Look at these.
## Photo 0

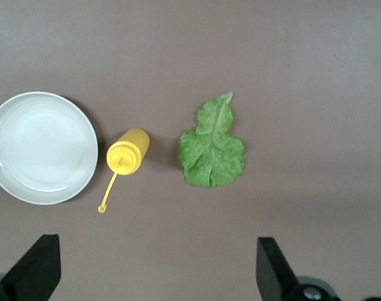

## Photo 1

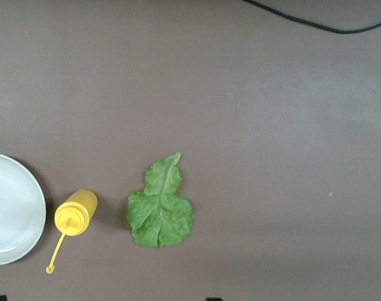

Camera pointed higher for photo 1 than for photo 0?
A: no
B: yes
B

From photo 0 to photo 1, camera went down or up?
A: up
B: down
A

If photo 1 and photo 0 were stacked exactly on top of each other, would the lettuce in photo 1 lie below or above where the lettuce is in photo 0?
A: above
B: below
B

